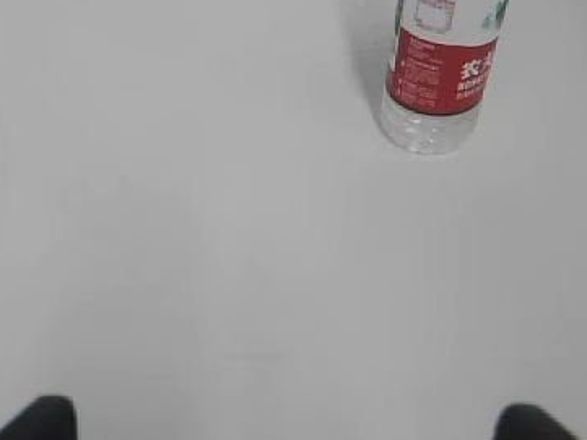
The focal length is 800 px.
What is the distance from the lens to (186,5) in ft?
2.067

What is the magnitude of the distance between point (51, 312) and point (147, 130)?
0.153 m

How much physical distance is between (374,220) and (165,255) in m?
0.124

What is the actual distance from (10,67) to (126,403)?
0.296 m

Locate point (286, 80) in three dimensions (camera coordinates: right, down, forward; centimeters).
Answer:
(-0.5, -9.9, 56.5)

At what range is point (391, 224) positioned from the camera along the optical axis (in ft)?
1.534

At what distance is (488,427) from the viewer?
377 mm

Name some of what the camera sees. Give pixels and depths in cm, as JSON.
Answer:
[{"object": "bottle", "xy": [451, 34], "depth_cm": 44.5}]

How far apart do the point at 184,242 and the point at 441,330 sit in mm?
151

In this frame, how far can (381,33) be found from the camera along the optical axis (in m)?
0.610

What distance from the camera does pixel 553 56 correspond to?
590mm

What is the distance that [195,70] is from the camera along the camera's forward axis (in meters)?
0.571

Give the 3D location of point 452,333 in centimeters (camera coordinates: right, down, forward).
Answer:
(8.2, 5.9, 41.4)

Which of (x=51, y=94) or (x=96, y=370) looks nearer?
(x=96, y=370)

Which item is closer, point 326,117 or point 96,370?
point 96,370

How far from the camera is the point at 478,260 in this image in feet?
1.475

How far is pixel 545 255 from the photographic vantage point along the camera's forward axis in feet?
1.486
